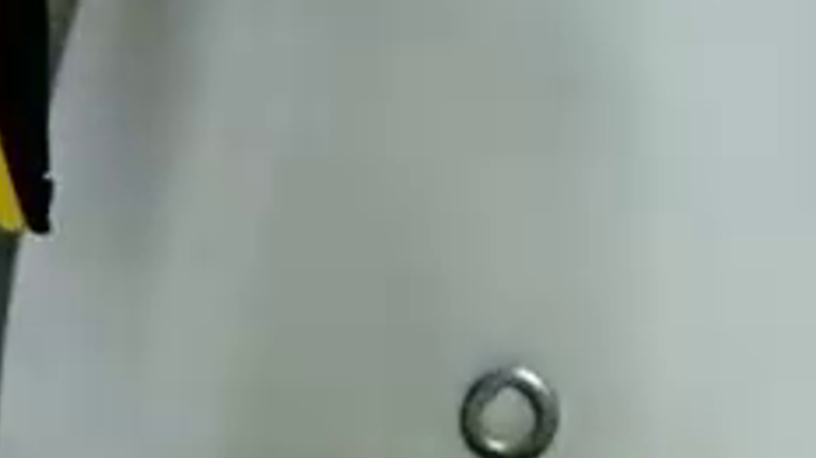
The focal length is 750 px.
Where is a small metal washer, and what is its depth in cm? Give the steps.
Pixel: (516, 382)
Endpoints: (460, 416), (558, 416)
Size in pixels = 558 − 460 = 98 px
Real size ≈ 1.9 cm
Distance = focal length × real size ÷ size in pixels = 750 × 1.9 ÷ 98 = 14.5 cm
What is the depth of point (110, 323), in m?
0.152
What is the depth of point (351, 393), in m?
0.145
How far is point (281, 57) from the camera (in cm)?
16.5
